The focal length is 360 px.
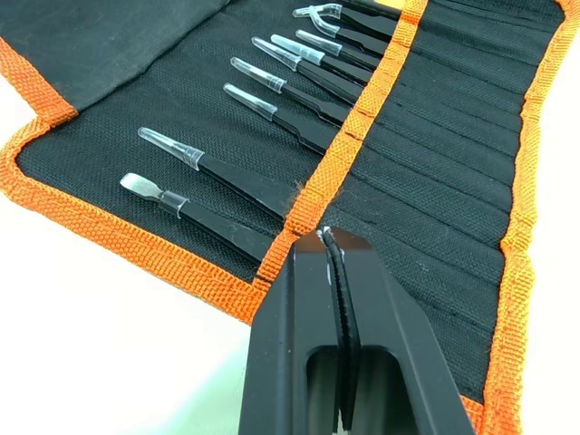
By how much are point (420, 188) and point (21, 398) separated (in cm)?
12.5

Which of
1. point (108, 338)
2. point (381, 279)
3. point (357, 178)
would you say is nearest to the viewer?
point (381, 279)

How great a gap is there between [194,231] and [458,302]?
7.8 cm

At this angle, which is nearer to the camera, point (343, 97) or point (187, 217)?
point (187, 217)

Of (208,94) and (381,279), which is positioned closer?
(381,279)

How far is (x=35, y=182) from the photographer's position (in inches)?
4.28

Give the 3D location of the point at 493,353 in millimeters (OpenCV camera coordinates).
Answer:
(53, 36, 92)

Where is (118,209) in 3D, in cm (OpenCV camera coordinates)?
(-5.2, -0.1, 10.8)

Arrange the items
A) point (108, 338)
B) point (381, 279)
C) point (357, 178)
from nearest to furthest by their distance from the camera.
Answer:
point (381, 279) < point (108, 338) < point (357, 178)

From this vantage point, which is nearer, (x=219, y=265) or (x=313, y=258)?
(x=313, y=258)

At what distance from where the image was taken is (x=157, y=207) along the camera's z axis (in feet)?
0.360

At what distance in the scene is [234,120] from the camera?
0.133 metres

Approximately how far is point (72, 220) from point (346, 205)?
83 mm

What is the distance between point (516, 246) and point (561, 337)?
0.027m

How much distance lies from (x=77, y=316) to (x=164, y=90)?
86 millimetres

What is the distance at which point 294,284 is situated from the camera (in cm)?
6.9

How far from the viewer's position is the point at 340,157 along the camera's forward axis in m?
0.124

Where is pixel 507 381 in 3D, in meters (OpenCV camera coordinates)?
(0.054, 0.041, 0.088)

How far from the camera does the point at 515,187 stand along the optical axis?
122mm

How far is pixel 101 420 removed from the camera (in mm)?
86

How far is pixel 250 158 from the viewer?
0.124 m

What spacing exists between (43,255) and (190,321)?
0.048 meters

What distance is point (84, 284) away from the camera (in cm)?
10.0
